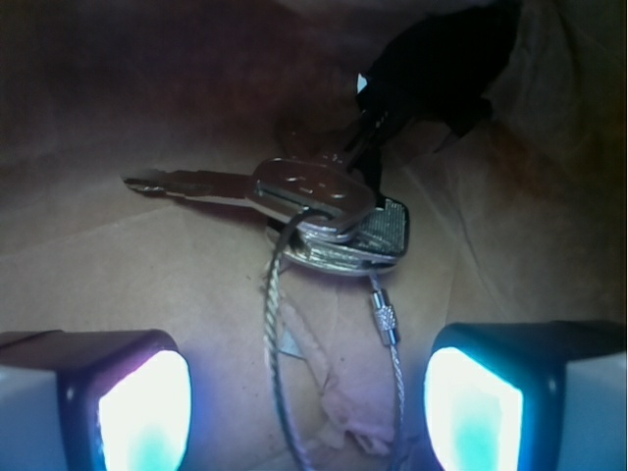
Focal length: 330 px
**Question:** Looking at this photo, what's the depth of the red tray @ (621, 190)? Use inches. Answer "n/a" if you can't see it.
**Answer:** n/a

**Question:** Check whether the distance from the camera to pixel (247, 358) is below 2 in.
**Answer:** Nope

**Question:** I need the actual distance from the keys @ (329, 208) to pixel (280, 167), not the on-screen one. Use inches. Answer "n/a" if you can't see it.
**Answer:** 0.7

